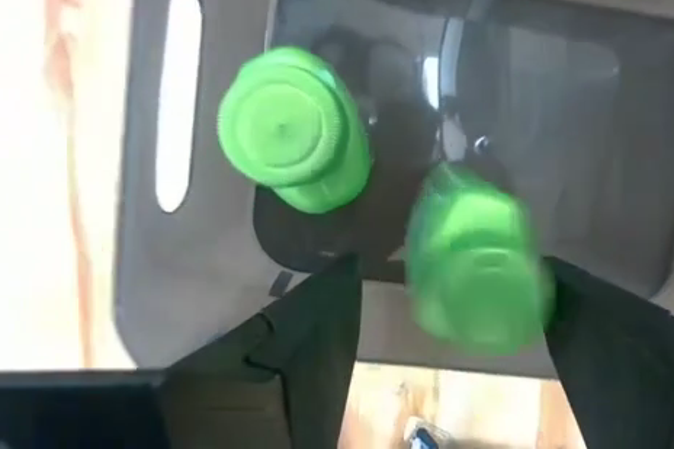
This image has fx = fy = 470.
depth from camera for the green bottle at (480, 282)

9.0 cm

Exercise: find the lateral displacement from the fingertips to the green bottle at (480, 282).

Right by 0.4 cm

